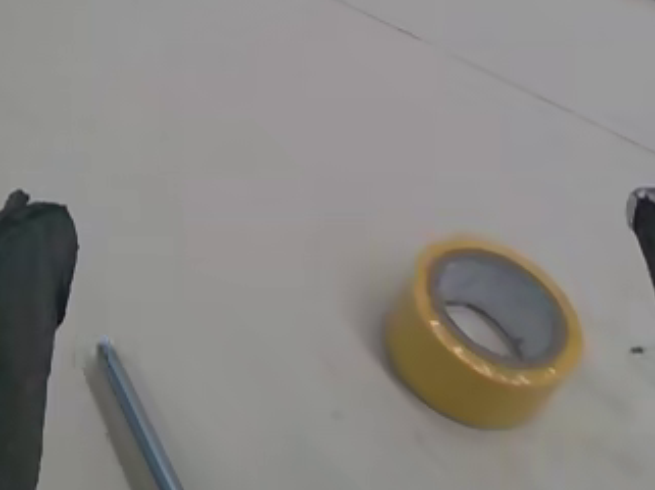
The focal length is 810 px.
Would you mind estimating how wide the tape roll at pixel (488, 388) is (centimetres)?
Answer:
4.0 centimetres
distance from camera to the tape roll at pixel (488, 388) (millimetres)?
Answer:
179 millimetres
